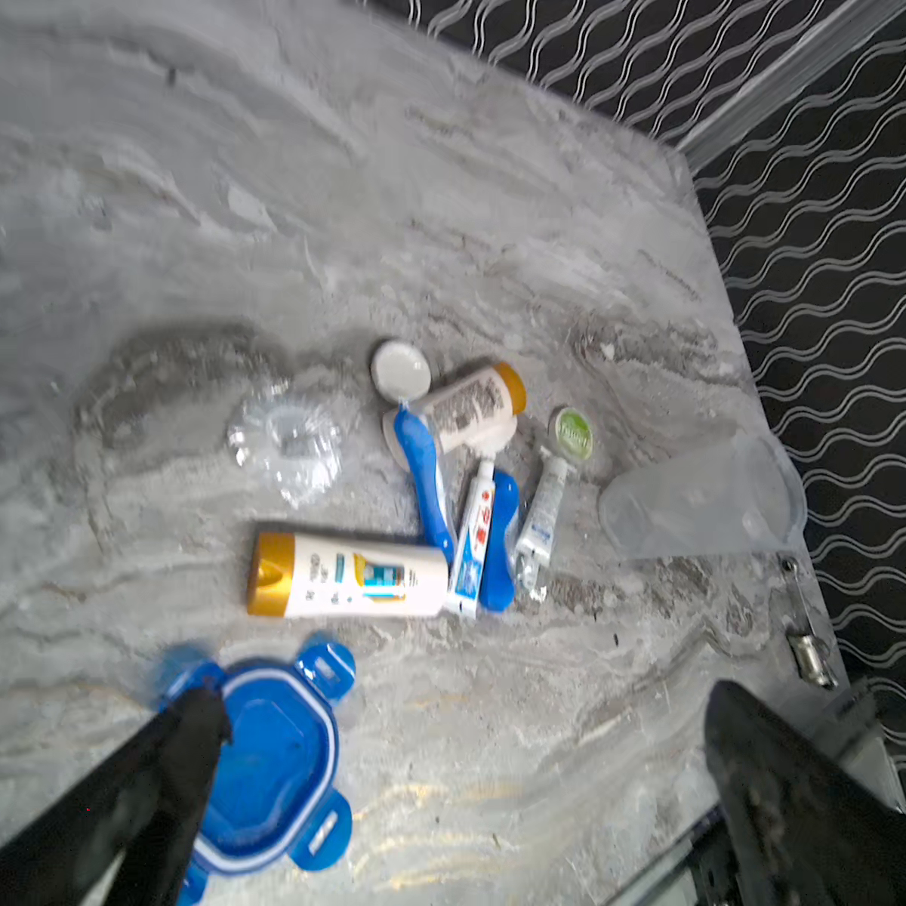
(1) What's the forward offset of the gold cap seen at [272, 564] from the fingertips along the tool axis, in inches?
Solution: Approx. 6.0 inches
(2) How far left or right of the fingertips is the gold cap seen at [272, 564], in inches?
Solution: Left by 4.1 inches
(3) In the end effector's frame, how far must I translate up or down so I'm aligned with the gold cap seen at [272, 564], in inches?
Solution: Down by 3.8 inches
